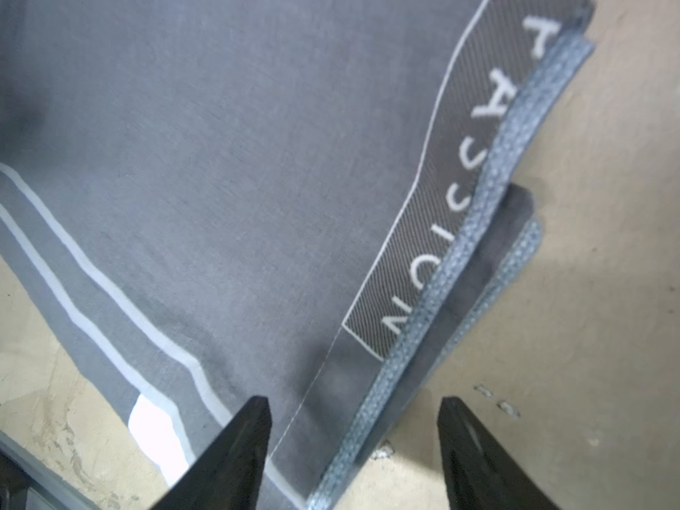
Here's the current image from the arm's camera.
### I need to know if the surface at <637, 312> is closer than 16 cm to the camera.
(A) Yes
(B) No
A

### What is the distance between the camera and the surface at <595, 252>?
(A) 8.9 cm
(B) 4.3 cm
A

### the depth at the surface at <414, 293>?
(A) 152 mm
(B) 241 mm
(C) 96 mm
C

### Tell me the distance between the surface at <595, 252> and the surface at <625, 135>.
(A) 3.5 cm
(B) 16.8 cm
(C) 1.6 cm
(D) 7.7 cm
A

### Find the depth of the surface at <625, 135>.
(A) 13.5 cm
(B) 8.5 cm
B

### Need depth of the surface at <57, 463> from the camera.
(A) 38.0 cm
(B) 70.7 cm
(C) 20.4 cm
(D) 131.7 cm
C

